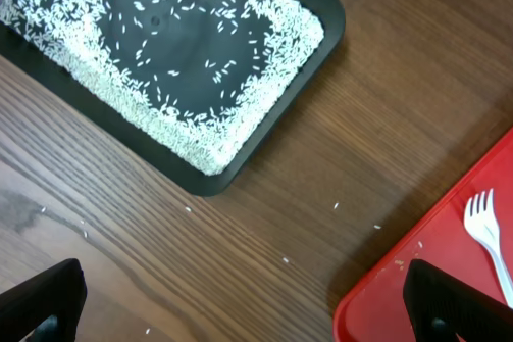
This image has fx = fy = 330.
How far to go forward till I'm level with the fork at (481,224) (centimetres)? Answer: 16.9 centimetres
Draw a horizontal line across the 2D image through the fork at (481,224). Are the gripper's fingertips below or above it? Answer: Below
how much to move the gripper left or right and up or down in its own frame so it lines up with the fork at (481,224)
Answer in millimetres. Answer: Right: 212 millimetres, down: 110 millimetres
